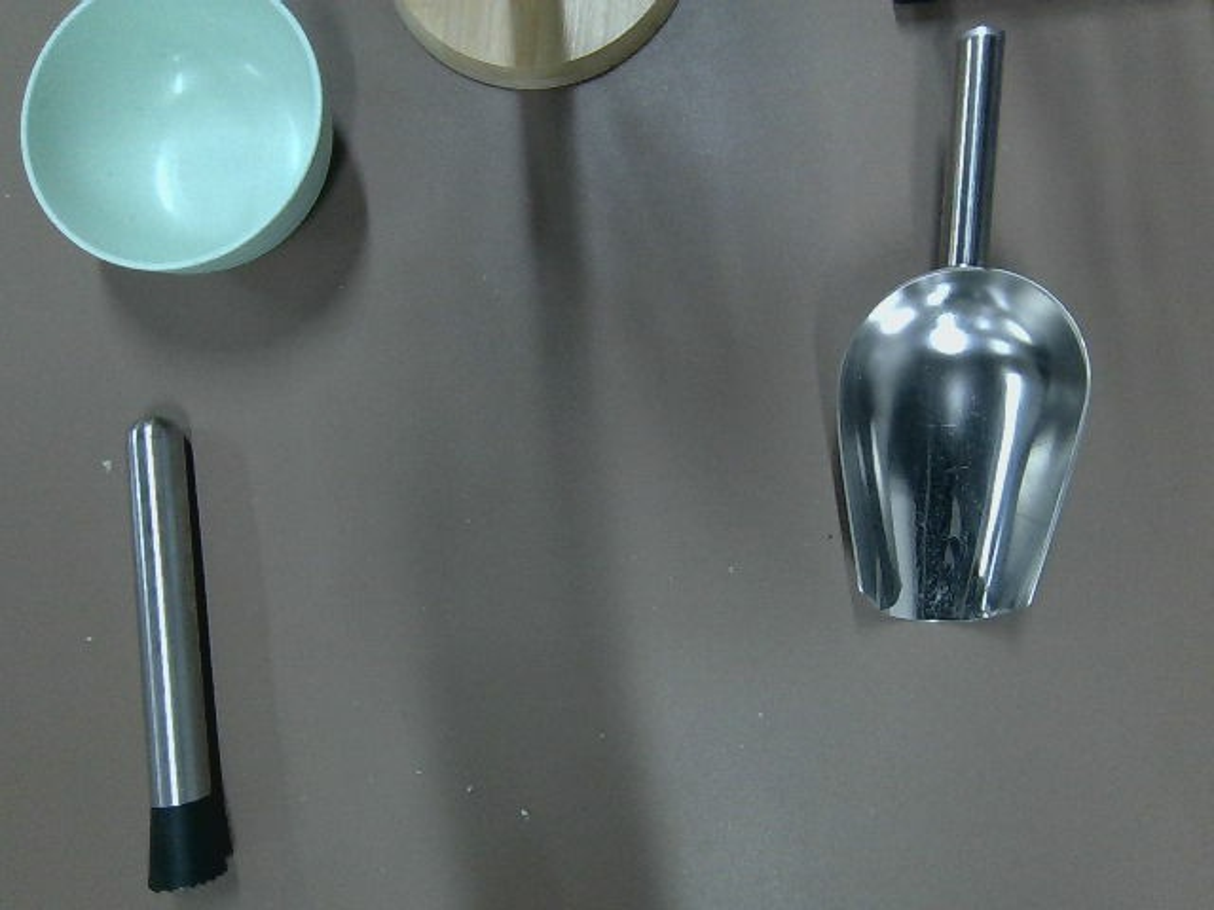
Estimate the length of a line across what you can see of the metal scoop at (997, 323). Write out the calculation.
Actual size ≈ 7.9 cm
Edges: (862, 323), (1076, 323)
Apparent size = 1076 − 862 = 214 px
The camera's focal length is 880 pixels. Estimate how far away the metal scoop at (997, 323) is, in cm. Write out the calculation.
Distance from the camera = focal length × actual size / apparent size = 880 × 7.9 / 214 = 32.5 cm
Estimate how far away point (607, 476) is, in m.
0.39
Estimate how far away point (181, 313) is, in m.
0.42
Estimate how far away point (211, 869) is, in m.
0.38
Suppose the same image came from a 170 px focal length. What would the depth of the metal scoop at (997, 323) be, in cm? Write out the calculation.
Distance from the camera = focal length × actual size / apparent size = 170 × 7.9 / 214 = 6.3 cm
